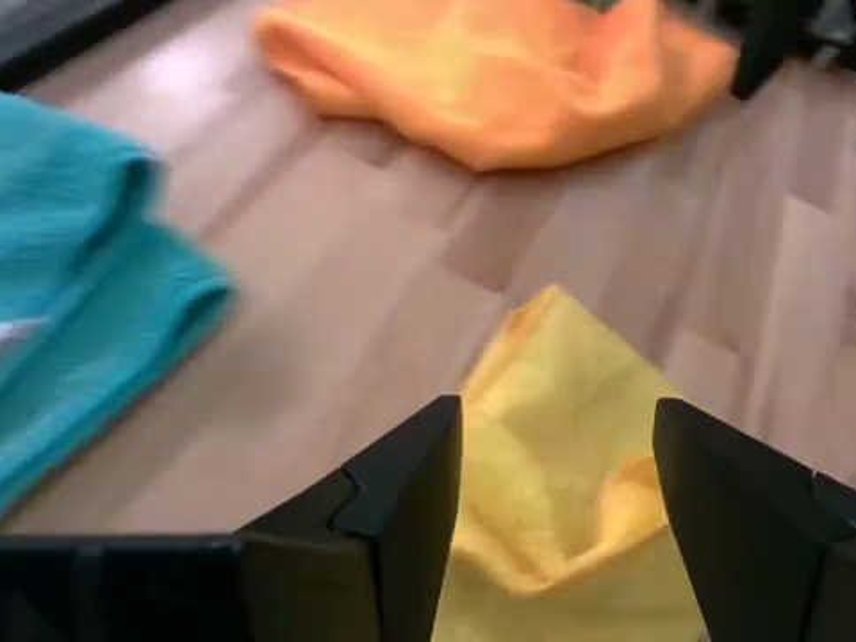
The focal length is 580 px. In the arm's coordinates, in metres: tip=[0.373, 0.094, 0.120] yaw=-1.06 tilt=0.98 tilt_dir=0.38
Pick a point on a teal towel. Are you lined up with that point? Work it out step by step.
Teal towel: at (86, 296)
Where the gripper would land, going straight down: (483, 570)
Gap right in the picture ~ -0.156 m
Gap up in the picture ~ 0.085 m
Picture right, in the arm's axes = (cos(yaw), sin(yaw)) = (cos(-1.06), sin(-1.06)) = (0.489, -0.872)
Picture up, in the arm's axes = (-sin(yaw), cos(yaw)) = (0.872, 0.489)
Move = gap right * picture right + gap up * picture up = -0.156 * (0.489, -0.872) + 0.085 * (0.872, 0.489) = (-0.002, 0.178) m
Goal = tip + move = (0.373, 0.094) + (-0.002, 0.178) = (0.371, 0.272) m
Length of the move = sqrt((-0.002)**2 + 0.178**2) = 0.178 m
Lined up (within 0.02 m)? 0.178 >= 0.02, so no
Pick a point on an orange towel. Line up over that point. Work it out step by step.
Orange towel: at (525, 82)
Where the gripper would land, going straight down: (483, 570)
Gap right in the picture ~ 0.013 m
Gap up in the picture ~ 0.268 m
Picture right, in the arm's axes = (cos(yaw), sin(yaw)) = (cos(-1.06), sin(-1.06)) = (0.489, -0.872)
Picture up, in the arm's axes = (-sin(yaw), cos(yaw)) = (0.872, 0.489)
Move = gap right * picture right + gap up * picture up = 0.013 * (0.489, -0.872) + 0.268 * (0.872, 0.489) = (0.240, 0.120) m
Goal = tip + move = (0.373, 0.094) + (0.240, 0.120) = (0.613, 0.214) m
Length of the move = sqrt(0.240**2 + 0.120**2) = 0.268 m
Lined up before the move (within 0.02 m)? 0.268 >= 0.02, so no
